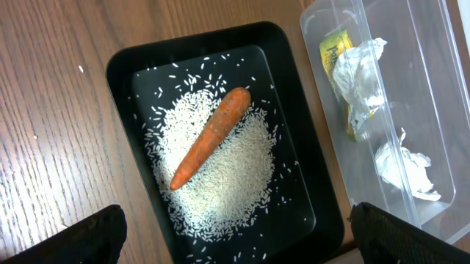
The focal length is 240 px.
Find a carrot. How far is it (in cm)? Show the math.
Position in the image: (230, 110)
Edge pixels: (178, 188), (245, 88)
Size in the image = sqrt((245 - 178)**2 + (188 - 88)**2) = 120 px
Real size ~ 12.4 cm
Depth = focal length * real size / size in the image = 240 * 12.4 / 120 = 24.8 cm
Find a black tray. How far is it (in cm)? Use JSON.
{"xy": [297, 239], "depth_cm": 29.9}
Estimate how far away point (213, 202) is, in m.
0.265
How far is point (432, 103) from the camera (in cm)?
30.2
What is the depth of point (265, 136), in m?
0.289
